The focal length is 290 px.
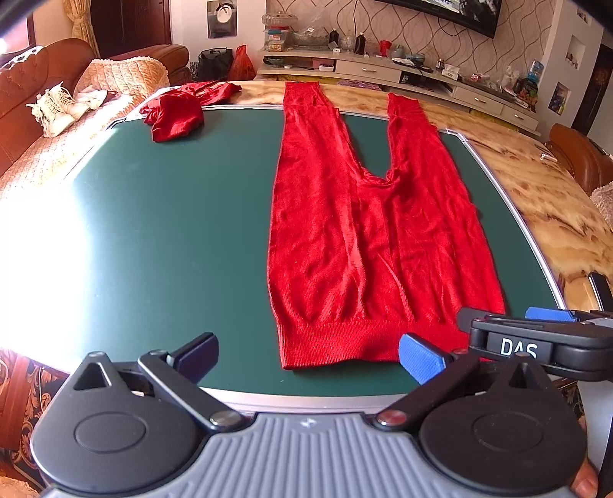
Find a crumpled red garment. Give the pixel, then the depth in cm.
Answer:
(176, 119), 46.2 cm

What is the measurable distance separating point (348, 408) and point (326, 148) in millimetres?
391

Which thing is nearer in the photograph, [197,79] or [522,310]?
[522,310]

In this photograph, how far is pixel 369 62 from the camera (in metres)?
1.585

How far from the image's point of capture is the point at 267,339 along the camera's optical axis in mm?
246

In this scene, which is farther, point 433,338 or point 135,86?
point 135,86

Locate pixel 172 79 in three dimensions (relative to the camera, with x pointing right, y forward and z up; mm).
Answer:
(-741, 1163, 1003)

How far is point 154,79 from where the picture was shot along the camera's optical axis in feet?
3.255

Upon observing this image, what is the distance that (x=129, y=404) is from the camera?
5.6 centimetres

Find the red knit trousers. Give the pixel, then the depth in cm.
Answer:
[368,245], 31.7 cm

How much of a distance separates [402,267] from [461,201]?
189 mm

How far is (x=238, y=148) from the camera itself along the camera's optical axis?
0.438 m

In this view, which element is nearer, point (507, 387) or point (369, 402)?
point (507, 387)

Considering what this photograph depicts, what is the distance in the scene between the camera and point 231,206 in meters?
0.347

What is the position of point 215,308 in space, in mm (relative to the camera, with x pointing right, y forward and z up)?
(-90, 260, -40)

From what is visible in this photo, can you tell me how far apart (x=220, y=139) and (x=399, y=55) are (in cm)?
204.1

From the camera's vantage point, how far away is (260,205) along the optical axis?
0.351 meters

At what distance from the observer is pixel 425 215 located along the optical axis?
364 mm

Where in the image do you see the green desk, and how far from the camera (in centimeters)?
(161, 238), 30.8 centimeters

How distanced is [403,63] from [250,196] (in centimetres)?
199.8
